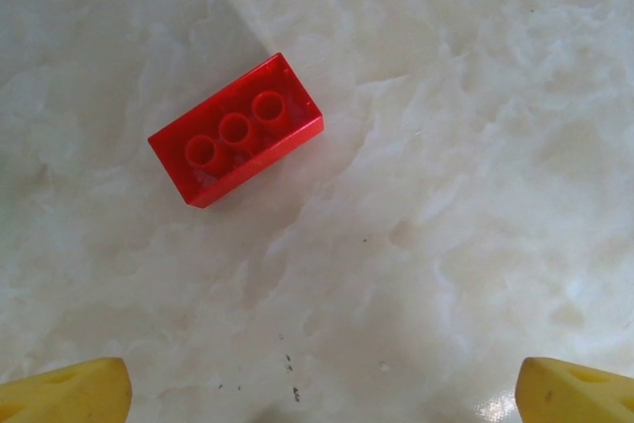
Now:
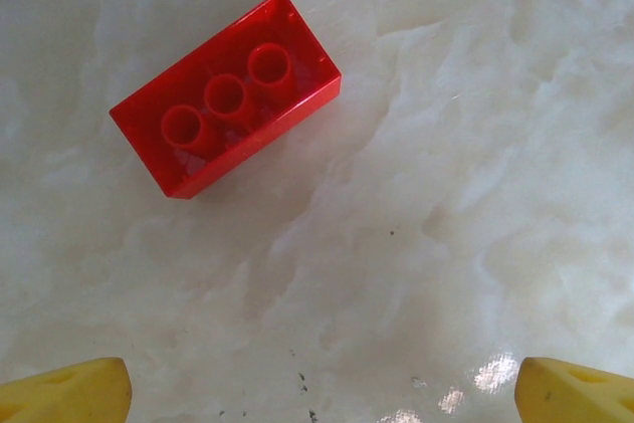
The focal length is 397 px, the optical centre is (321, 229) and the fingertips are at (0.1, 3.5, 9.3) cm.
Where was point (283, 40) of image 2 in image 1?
[280, 89]
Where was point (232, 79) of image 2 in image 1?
[240, 117]
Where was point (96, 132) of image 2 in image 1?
[134, 155]
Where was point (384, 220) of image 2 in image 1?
[359, 230]
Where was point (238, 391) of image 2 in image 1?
[235, 368]
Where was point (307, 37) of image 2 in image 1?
[298, 87]
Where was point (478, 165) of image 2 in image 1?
[436, 187]
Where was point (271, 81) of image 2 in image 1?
[270, 119]
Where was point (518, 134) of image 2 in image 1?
[469, 163]
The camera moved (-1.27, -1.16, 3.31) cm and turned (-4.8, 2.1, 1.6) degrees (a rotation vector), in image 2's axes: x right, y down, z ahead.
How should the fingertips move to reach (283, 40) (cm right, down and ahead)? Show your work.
In image 1: (280, 89)
Lens distortion: small
Without the rotation = (280, 89) rotated by (4.8, -2.1, -1.6) degrees = (259, 51)
Shift in x = 259 - 283 = -24 px
Pixels from centre = 259 - 321 = -62 px
Depth = (focal length * move right - pixels from centre * move ahead) / shift = (397 * (-1.27) - (-62) * 3.31) / (-24) = (-504.19 - (-205.22)) / (-24) = -298.97 / (-24) = 12.5 cm
Right of the camera = (x - centre x) * depth / focal length = (283 - 321) * 12.5 / 397 = -1.2 cm
Down from the camera = (y - centre y) * depth / focal length = (40 - 229) * 12.5 / 397 = -6.0 cm
From the fingertips = (right, down, depth) - fingertips = (-1.2, -6.0, 12.5) - (0.1, 3.5, 9.3) = (-1.3, -9.5, 3.2) cm
Is that point where the fingertips would close? no
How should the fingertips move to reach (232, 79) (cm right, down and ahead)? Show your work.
In image 1: (240, 117)
Lens distortion: small, but there's too little parallax to triangulate reliably
Depth by eye ~ 11.8 cm
Right of the camera = (x - centre x) * depth / focal length = (232 - 321) * 11.8 / 397 = -2.6 cm
Down from the camera = (y - centre y) * depth / focal length = (79 - 229) * 11.8 / 397 = -4.5 cm
From the fingertips = (right, down, depth) - fingertips = (-2.6, -4.5, 11.8) - (0.1, 3.5, 9.3) = (-2.7, -8.0, 2.5) cm
Is that point where the fingertips would close? no
